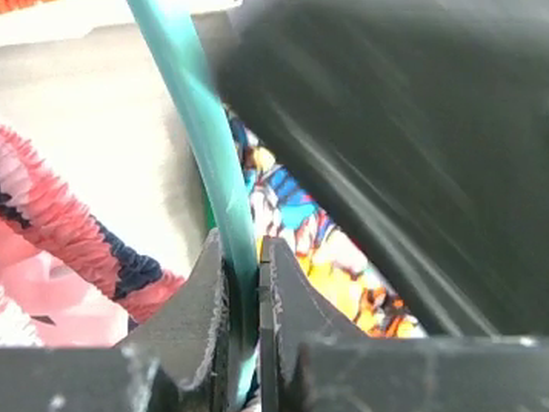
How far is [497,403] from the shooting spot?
3.3 centimetres

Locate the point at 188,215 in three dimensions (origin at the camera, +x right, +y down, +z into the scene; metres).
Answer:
(-0.099, 0.011, 0.697)

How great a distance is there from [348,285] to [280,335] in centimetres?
68.6

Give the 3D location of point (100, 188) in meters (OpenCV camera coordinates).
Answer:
(-0.179, -0.019, 0.620)

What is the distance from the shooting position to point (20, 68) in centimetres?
58.6

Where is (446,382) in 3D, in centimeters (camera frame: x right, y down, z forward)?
(1.0, 1.0, 3.4)

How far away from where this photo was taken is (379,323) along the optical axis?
0.739 m

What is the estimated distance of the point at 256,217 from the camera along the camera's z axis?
2.151 feet

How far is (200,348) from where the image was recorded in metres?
0.081

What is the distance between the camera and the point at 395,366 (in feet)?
0.113

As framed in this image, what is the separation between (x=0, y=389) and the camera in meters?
0.033

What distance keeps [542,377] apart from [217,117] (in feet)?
0.235

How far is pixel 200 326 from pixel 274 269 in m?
0.031

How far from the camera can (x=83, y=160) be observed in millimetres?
612

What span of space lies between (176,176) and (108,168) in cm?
9.0

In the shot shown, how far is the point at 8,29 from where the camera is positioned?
0.448 metres

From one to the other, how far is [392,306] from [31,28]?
0.517m

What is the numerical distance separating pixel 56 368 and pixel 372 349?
0.059 ft
